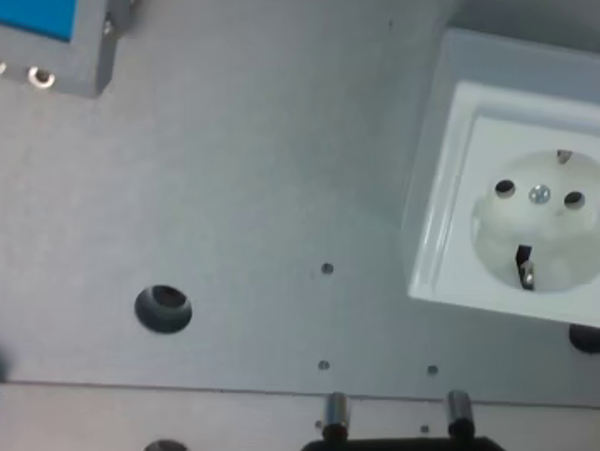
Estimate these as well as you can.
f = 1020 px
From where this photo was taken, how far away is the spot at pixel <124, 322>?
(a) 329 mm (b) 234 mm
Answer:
(a) 329 mm
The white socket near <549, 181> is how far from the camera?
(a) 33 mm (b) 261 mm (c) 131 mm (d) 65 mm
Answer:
(b) 261 mm
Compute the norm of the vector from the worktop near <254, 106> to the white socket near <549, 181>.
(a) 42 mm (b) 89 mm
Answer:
(b) 89 mm
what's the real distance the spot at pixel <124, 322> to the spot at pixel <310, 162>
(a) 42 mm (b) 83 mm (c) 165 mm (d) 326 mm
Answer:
(b) 83 mm
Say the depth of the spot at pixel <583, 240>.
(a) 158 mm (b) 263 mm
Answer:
(b) 263 mm
